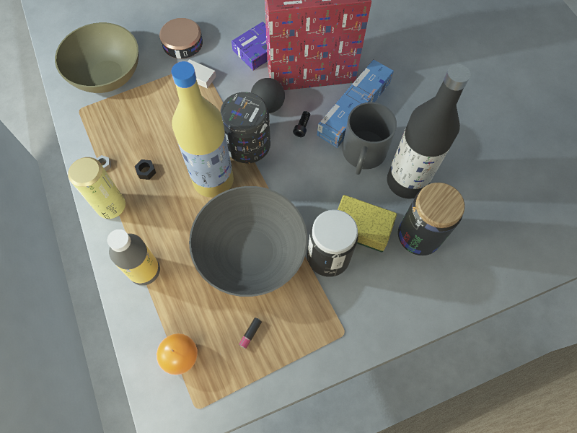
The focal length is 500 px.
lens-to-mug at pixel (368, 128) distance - 96.1 cm.
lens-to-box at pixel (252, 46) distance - 101.9 cm.
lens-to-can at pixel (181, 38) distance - 101.8 cm.
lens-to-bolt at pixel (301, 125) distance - 95.5 cm.
